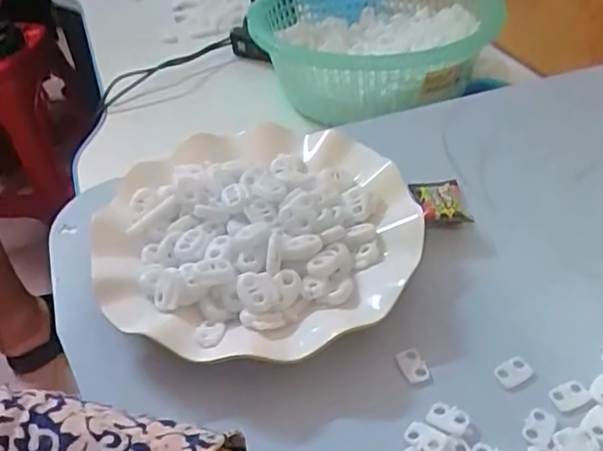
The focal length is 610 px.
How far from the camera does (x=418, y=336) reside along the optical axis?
1.026ft

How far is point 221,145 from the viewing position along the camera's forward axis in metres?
0.404

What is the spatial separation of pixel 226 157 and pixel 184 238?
79 mm

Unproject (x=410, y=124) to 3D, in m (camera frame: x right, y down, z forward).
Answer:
(0.083, -0.076, 0.460)

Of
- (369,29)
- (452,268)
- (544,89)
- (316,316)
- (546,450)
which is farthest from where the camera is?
(369,29)

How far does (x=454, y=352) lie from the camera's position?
1.017 ft

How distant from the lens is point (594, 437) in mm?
269

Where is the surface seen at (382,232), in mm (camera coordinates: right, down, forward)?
(47, 4, 354)

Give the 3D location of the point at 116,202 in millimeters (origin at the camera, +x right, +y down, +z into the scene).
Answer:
(-114, -14, 375)

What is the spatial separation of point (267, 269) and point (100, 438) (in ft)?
0.406

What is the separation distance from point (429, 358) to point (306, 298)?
6.9cm

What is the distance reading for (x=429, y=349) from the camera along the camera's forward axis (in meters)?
0.309

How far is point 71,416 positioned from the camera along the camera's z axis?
229 mm

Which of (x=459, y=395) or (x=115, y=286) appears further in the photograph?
(x=115, y=286)

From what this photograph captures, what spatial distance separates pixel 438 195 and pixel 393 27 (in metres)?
0.352

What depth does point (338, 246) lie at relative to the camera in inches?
13.27

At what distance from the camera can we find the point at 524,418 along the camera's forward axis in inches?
10.97

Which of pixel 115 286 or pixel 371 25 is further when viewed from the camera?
pixel 371 25

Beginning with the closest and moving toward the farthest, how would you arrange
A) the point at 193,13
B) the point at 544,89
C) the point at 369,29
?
the point at 544,89 → the point at 369,29 → the point at 193,13

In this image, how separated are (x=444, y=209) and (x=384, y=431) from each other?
145 millimetres

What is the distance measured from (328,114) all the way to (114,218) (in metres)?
0.268

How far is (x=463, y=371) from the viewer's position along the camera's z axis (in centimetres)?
30.0

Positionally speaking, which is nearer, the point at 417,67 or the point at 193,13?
the point at 417,67
